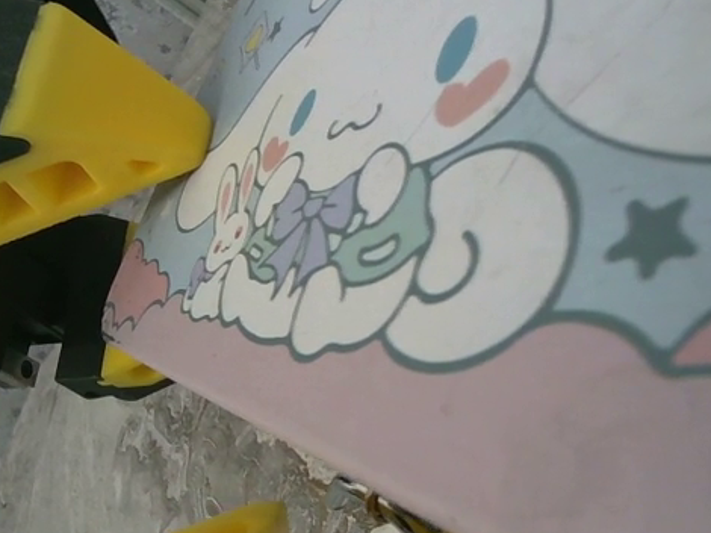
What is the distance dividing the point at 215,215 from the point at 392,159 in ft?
0.163

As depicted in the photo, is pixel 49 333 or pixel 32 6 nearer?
pixel 32 6

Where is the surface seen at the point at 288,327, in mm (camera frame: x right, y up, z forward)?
(-8, -7, 68)

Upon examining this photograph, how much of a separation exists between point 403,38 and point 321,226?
0.088 ft

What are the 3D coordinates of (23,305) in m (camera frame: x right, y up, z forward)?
(-0.102, -0.012, 0.180)

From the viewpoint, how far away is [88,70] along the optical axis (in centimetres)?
11.6

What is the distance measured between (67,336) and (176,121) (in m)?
0.101

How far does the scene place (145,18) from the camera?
69.7 centimetres

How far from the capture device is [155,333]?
0.106 metres

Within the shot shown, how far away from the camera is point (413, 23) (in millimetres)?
77

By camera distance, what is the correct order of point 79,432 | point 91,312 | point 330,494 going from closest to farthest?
point 330,494, point 91,312, point 79,432

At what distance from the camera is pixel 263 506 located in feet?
0.279

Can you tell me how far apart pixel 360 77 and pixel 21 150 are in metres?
0.066

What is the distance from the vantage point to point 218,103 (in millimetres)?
134

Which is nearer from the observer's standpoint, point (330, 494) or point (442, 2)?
point (442, 2)

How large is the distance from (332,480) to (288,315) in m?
0.111

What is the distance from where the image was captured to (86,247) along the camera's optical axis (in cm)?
20.6

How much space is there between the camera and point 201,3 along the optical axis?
0.709 m

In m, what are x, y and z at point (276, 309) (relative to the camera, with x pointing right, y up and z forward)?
(-0.010, -0.005, 0.072)

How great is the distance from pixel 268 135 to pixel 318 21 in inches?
0.88

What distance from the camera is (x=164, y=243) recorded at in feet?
0.408

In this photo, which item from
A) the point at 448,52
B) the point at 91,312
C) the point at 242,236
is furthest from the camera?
the point at 91,312

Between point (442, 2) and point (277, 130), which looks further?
point (277, 130)
